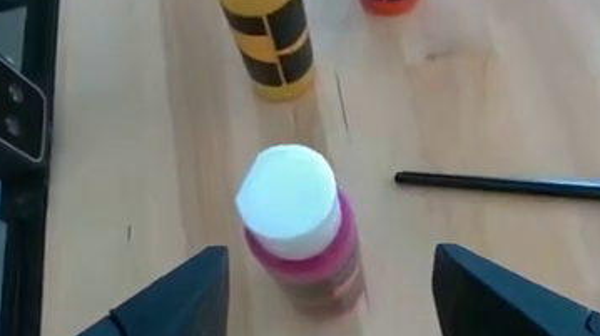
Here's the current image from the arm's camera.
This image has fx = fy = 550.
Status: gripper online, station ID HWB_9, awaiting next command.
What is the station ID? HWB_9
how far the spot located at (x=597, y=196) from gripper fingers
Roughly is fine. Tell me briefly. 163 mm.
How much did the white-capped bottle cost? Can't tell from the photo.
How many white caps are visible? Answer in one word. One
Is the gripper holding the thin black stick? No, the thin black stick is lying on the table.
